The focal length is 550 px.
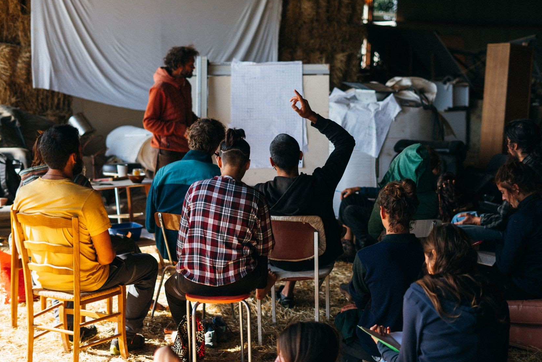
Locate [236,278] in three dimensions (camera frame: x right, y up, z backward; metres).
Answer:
(-0.16, -0.45, -2.56)

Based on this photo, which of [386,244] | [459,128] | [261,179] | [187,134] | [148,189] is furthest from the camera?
[459,128]

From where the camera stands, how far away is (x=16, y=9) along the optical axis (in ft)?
22.1

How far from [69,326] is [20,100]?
4.62 metres

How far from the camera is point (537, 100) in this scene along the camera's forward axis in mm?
6866

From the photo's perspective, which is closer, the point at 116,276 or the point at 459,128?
the point at 116,276

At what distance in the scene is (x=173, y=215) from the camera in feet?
9.96

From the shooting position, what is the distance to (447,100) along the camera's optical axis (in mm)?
7193

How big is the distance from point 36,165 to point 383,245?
203cm

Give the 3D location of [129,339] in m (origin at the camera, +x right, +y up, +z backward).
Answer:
(-0.79, -0.88, -3.08)

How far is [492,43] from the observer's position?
30.9 ft

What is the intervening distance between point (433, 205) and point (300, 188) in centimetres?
127

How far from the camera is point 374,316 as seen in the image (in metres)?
2.28

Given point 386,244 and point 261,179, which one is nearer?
point 386,244

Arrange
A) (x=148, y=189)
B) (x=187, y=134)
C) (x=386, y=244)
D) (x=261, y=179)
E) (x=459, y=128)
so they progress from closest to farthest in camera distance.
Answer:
(x=386, y=244)
(x=187, y=134)
(x=261, y=179)
(x=148, y=189)
(x=459, y=128)

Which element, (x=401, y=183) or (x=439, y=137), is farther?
(x=439, y=137)

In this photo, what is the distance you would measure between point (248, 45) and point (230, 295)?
5275mm

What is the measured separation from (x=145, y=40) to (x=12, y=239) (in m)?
4.70

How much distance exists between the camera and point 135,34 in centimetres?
695

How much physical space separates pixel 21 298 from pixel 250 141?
6.66 feet

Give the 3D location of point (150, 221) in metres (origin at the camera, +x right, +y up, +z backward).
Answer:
(-0.72, -0.24, -3.28)

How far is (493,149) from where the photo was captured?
5.90 metres

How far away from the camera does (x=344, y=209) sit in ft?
14.4
